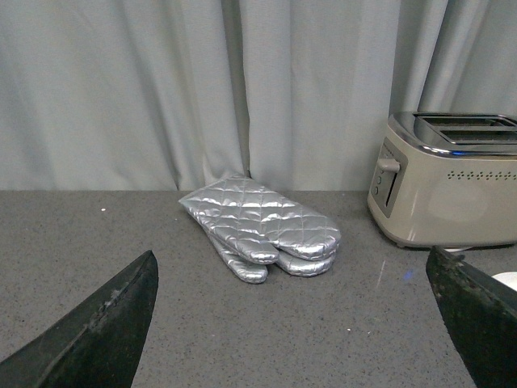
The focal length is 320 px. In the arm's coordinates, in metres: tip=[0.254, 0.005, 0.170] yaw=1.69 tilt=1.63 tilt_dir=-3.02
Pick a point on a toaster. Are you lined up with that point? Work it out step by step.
Toaster: pixel (442, 190)
Spot straight below the gripper: below the picture
Gap right in the picture ≈ 0.259 m
Gap up in the picture ≈ 0.335 m
Picture right, in the arm's axes = (cos(yaw), sin(yaw)) = (cos(1.69), sin(1.69)) = (-0.119, 0.993)
Picture up, in the arm's axes = (-sin(yaw), cos(yaw)) = (-0.993, -0.119)
Move = gap right × picture right + gap up × picture up = 0.259 × (-0.119, 0.993) + 0.335 × (-0.993, -0.119) = (-0.363, 0.217) m
Goal = tip + move = (0.254, 0.005) + (-0.363, 0.217) = (-0.109, 0.222) m
Distance to move = √((-0.363)² + 0.217²) = 0.423 m
Lined up (within 0.02 m)? 0.423 ≥ 0.02, so no
